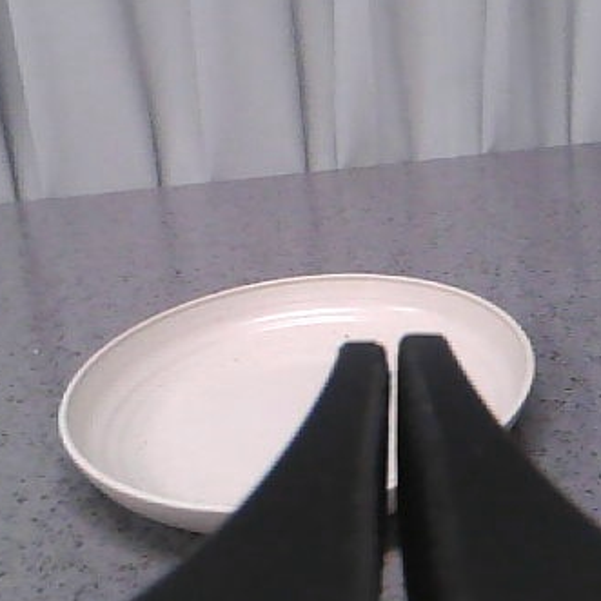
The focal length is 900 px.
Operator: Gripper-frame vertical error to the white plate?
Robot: down: 6.6 inches
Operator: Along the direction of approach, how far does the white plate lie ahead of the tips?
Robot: around 8.8 inches
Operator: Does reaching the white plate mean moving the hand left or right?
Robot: left
